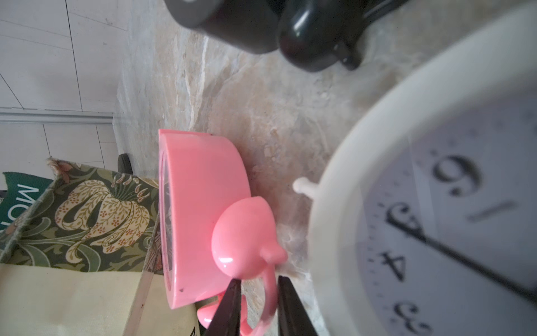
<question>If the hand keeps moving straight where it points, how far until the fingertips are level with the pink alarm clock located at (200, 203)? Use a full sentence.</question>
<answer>To be level with the pink alarm clock located at (200, 203), the gripper must still advance 1.5 cm.</answer>
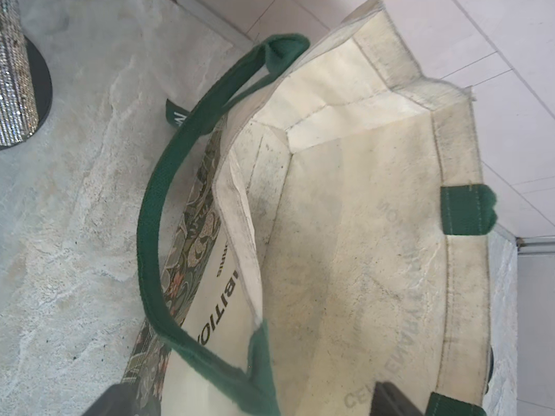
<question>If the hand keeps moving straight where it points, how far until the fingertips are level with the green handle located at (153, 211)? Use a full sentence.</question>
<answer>To be level with the green handle located at (153, 211), the gripper must still advance 16.1 cm.</answer>
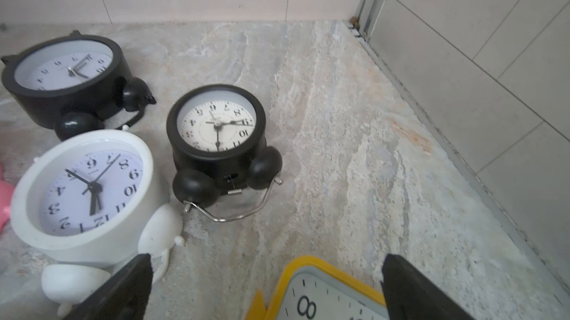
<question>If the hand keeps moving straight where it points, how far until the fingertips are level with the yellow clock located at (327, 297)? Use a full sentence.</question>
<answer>To be level with the yellow clock located at (327, 297), the gripper must still advance 3.0 cm.</answer>
